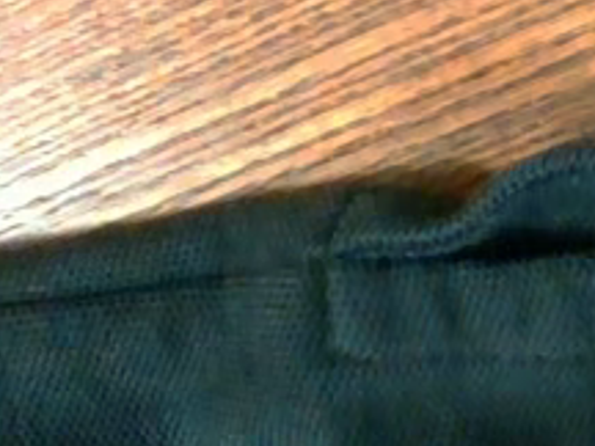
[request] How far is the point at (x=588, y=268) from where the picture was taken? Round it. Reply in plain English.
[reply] I'd say 9 cm.
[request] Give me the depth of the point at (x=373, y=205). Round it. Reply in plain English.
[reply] About 9 cm.
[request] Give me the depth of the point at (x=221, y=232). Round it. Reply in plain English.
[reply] Maybe 10 cm.
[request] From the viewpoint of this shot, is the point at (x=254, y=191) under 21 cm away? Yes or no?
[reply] Yes
